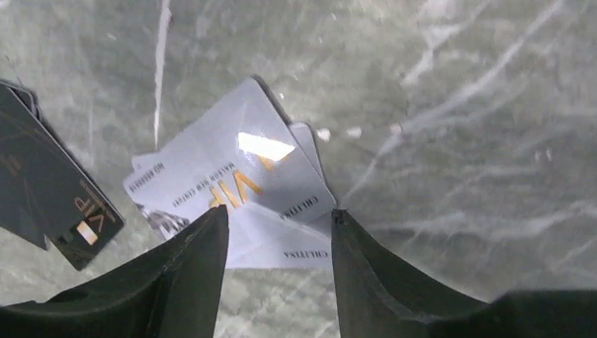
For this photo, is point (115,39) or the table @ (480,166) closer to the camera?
table @ (480,166)
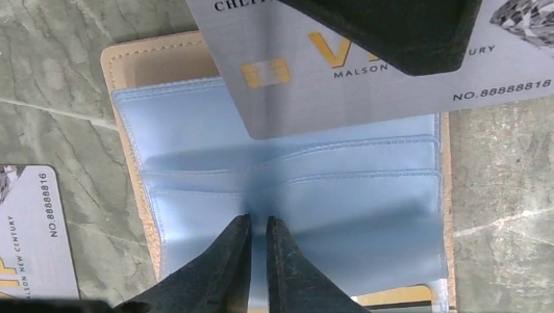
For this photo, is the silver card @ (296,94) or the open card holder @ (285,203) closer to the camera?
silver card
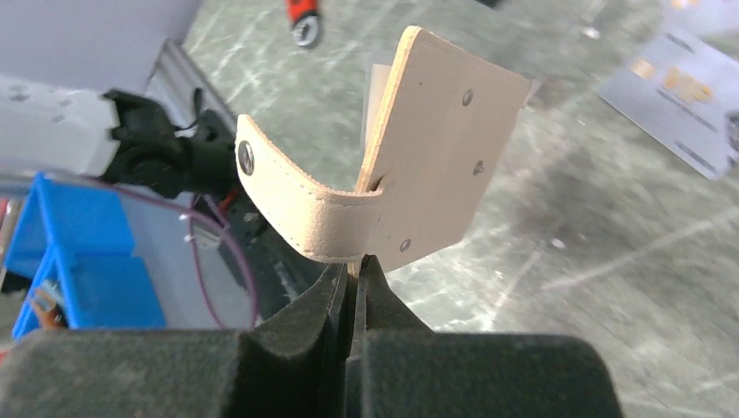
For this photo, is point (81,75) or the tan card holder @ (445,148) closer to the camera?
tan card holder @ (445,148)
